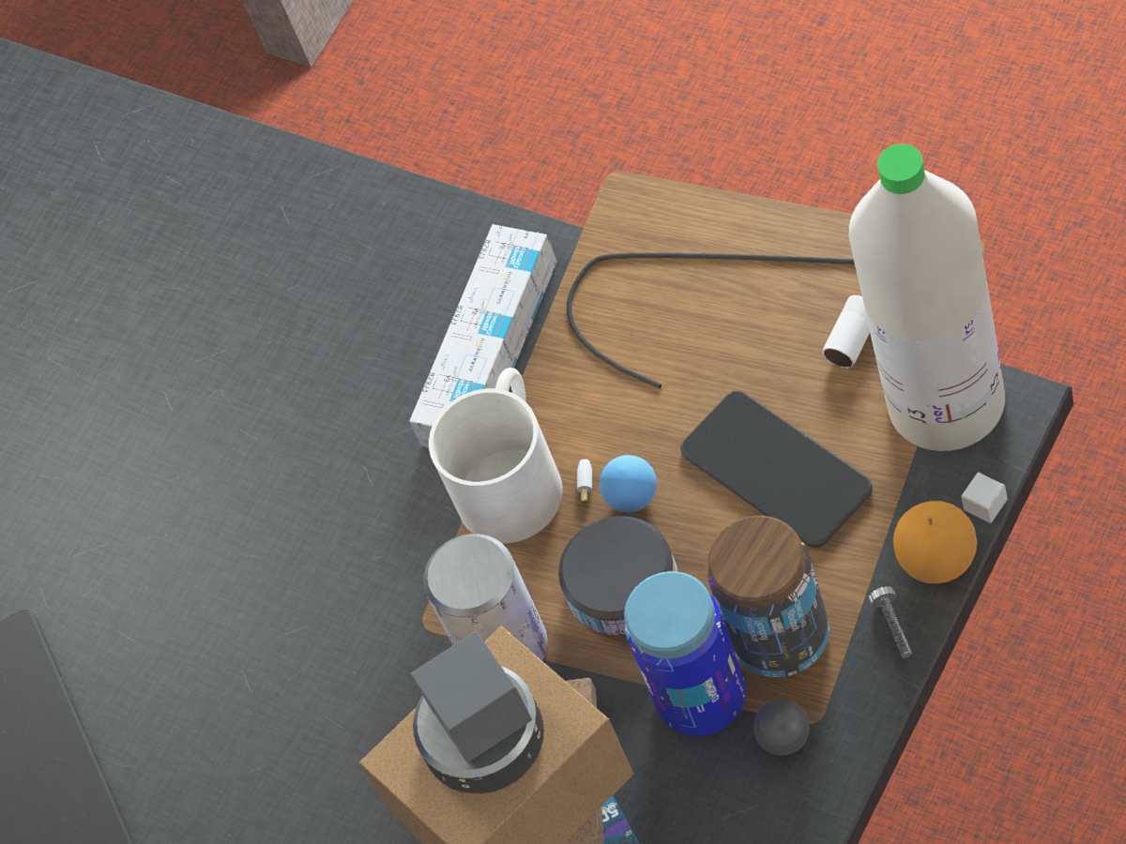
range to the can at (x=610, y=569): 2.26 metres
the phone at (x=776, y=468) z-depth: 2.30 metres
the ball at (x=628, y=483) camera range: 2.29 metres
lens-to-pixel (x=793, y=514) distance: 2.28 metres
